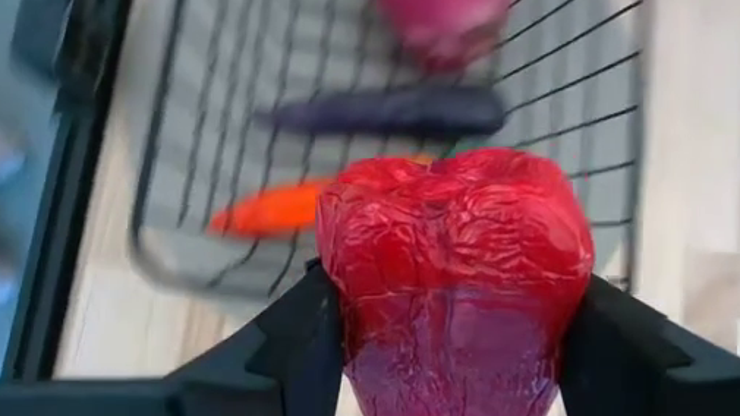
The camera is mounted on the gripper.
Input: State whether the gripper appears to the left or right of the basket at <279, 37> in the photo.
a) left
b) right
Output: b
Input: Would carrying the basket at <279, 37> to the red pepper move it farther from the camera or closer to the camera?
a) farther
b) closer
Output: b
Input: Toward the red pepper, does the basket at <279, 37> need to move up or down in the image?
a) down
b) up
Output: a
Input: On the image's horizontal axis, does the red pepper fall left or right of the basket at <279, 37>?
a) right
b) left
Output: a
